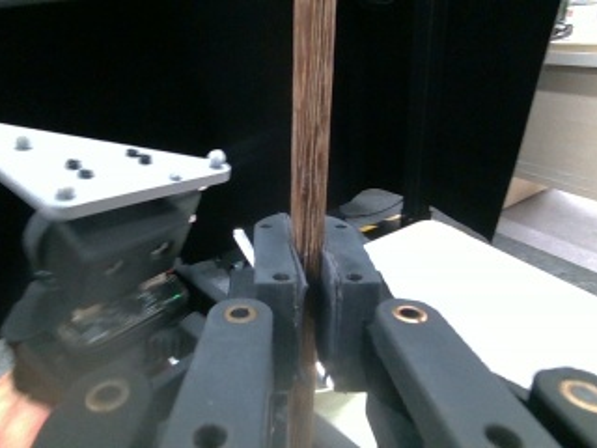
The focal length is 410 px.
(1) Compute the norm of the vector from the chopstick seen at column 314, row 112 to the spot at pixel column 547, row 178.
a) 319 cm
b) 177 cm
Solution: b
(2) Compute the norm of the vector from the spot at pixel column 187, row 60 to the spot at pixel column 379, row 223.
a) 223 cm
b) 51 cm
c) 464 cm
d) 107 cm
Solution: d
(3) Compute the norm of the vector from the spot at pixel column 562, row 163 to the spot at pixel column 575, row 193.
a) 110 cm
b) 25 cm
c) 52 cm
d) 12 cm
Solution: d
